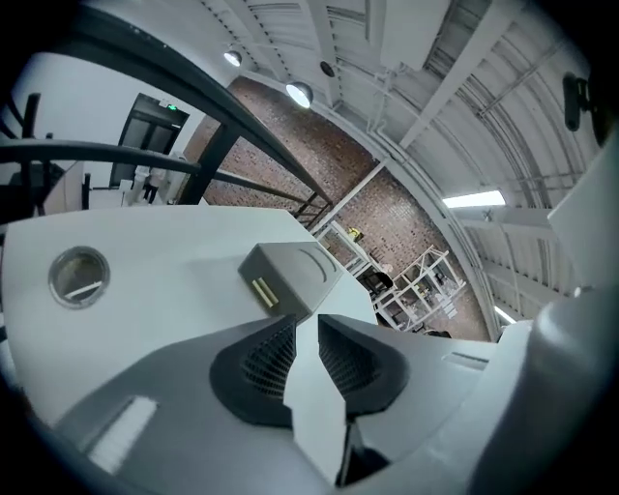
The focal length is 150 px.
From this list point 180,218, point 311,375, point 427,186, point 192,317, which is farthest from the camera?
point 427,186

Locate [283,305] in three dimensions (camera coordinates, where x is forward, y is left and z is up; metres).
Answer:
(0.183, 0.032, -0.079)

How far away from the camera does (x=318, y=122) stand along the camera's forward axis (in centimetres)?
288.6

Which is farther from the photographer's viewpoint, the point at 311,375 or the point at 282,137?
the point at 282,137

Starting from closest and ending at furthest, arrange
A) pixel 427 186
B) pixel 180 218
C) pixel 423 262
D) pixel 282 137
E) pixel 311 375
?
pixel 311 375
pixel 180 218
pixel 427 186
pixel 423 262
pixel 282 137

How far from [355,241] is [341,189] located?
1.429m

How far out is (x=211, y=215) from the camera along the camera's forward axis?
0.900 ft

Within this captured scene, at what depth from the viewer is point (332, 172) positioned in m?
3.080

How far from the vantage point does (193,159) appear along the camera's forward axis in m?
3.851

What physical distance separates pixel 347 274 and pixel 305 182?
78.7cm

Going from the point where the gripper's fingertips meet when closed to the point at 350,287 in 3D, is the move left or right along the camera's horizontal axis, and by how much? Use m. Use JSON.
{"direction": "right", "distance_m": 0.165}

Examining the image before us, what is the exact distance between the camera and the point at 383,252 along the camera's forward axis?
3.140 meters

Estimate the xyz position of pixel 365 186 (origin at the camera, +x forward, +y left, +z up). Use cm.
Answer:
(296.7, -124.3, 130.0)

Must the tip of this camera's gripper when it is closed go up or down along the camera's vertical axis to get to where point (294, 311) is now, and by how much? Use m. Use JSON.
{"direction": "down", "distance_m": 0.032}

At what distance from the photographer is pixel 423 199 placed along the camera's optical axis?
8.812 ft

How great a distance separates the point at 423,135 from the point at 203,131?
615.7 centimetres

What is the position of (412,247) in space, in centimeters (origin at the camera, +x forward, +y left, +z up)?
(296.3, -239.8, -6.5)

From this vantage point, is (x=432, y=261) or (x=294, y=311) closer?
(x=294, y=311)

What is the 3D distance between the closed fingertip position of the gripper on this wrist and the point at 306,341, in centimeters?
15.8

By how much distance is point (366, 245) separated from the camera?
10.498 feet

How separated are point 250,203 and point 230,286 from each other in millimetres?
3932

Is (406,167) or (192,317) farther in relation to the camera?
(406,167)

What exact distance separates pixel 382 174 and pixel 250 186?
3.179m

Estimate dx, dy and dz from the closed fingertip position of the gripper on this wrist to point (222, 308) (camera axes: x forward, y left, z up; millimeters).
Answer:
(54, 118, -29)

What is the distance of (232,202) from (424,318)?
226.69 inches

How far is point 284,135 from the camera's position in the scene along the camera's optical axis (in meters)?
3.119

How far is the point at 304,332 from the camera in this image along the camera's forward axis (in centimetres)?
23.5
